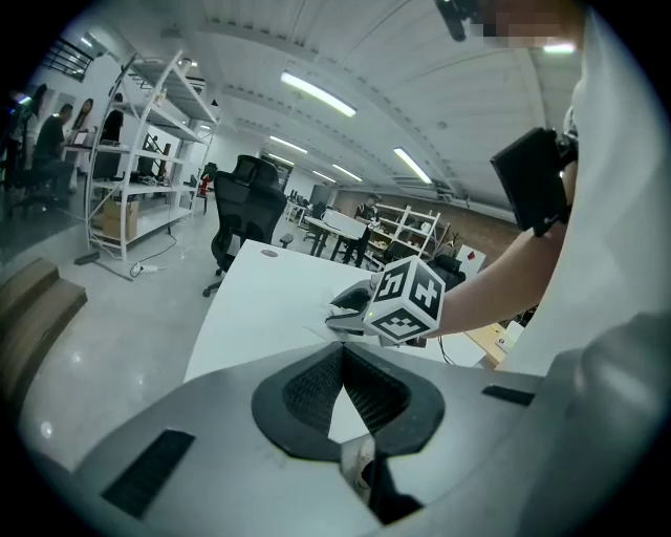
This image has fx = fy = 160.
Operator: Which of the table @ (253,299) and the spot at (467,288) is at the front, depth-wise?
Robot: The spot at (467,288)
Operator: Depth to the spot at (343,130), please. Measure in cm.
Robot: 305.3 centimetres
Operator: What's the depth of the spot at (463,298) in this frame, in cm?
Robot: 17.5 centimetres
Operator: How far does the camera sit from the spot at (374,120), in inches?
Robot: 88.7 inches
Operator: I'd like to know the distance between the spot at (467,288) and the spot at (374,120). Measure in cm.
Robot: 345.1 centimetres
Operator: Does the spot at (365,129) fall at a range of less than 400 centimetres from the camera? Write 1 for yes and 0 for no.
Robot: 1
